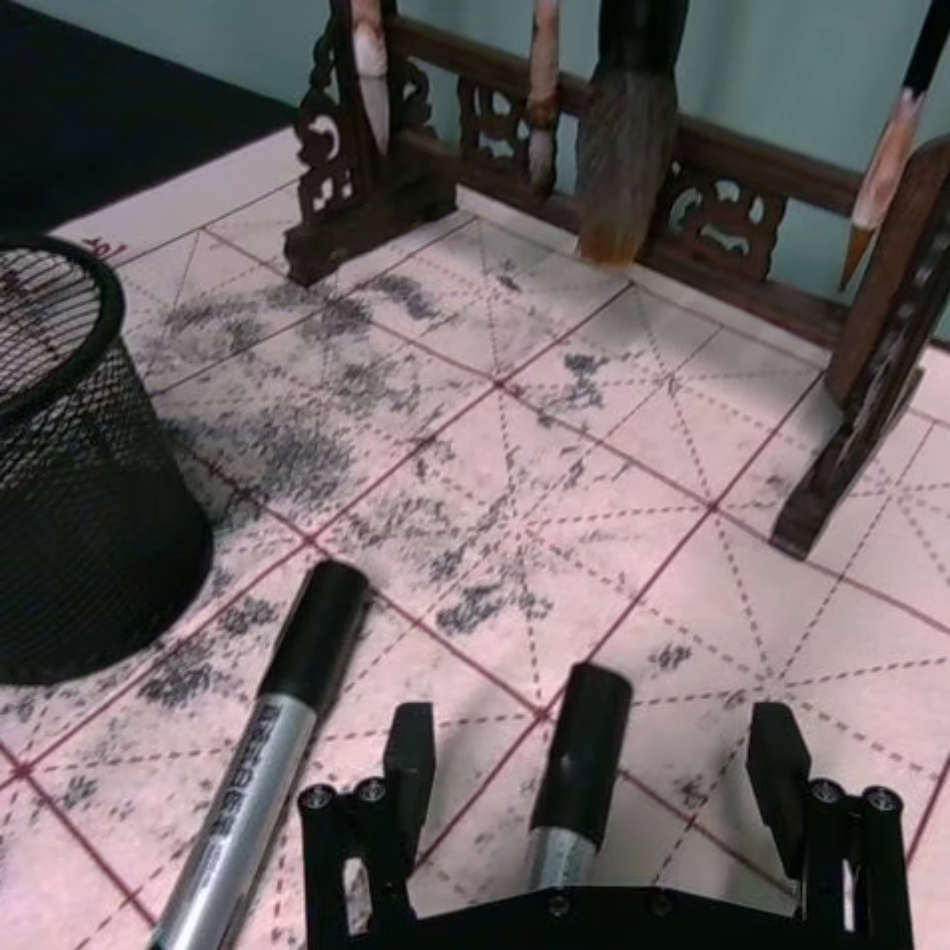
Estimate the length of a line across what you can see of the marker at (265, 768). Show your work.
Actual size ~ 1.6 cm
Edge pixels: (235, 755), (293, 780)
Size in the image = sqrt((293 - 235)**2 + (780 - 755)**2) = 63 px
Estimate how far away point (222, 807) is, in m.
0.194
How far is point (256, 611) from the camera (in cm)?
25.0
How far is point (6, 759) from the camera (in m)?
0.215
